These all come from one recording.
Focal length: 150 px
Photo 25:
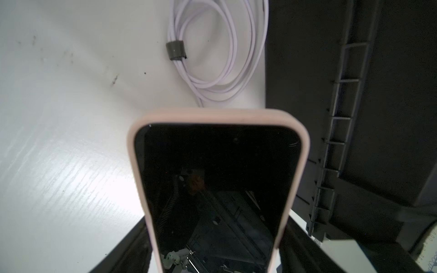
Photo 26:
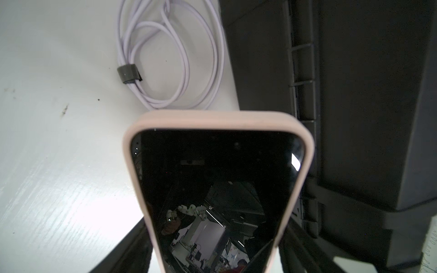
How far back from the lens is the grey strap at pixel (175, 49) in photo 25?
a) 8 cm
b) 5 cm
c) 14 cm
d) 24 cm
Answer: c) 14 cm
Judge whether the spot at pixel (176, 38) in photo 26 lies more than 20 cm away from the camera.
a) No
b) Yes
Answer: a) No
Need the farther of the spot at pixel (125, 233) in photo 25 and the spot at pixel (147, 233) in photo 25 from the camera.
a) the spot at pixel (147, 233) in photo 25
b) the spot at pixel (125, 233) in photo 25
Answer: b) the spot at pixel (125, 233) in photo 25
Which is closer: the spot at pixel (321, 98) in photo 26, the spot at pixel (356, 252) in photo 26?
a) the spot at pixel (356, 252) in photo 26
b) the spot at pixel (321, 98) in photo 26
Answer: b) the spot at pixel (321, 98) in photo 26
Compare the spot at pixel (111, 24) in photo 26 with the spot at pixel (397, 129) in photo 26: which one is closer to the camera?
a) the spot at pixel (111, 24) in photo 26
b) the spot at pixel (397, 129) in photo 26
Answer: b) the spot at pixel (397, 129) in photo 26
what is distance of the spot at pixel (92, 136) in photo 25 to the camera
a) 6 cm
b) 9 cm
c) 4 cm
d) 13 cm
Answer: d) 13 cm
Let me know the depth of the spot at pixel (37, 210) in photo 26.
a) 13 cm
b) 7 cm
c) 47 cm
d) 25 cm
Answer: a) 13 cm
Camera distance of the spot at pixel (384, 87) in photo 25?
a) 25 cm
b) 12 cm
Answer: b) 12 cm
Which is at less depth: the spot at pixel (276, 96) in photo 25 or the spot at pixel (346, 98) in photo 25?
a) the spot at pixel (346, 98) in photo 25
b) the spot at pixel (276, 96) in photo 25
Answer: a) the spot at pixel (346, 98) in photo 25
